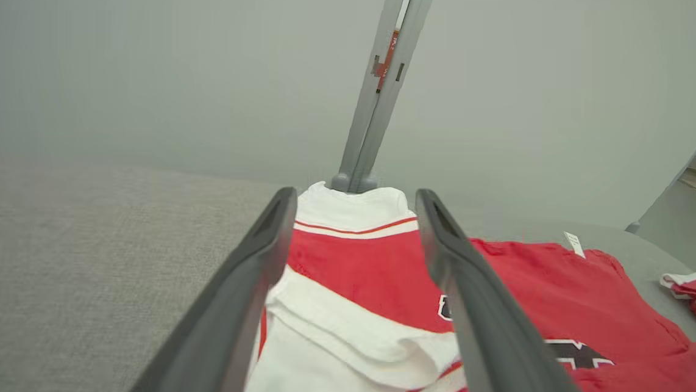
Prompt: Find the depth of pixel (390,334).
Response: Roughly 19.2 cm

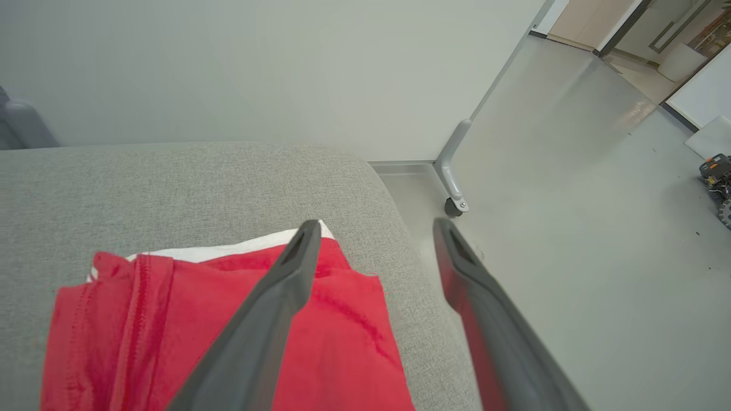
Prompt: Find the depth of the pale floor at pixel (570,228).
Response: Roughly 100.5 cm

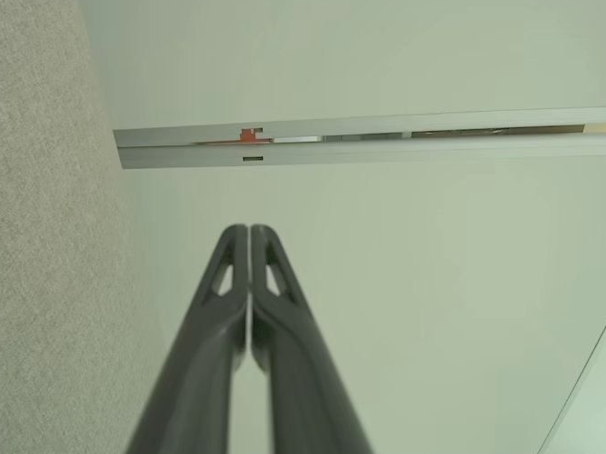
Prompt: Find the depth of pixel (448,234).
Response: Roughly 89.1 cm

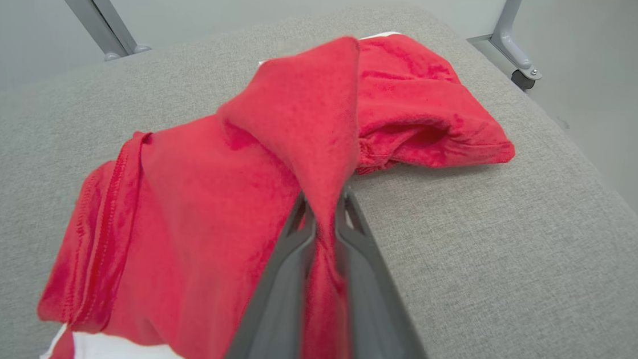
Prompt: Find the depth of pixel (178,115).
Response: Roughly 26.2 cm

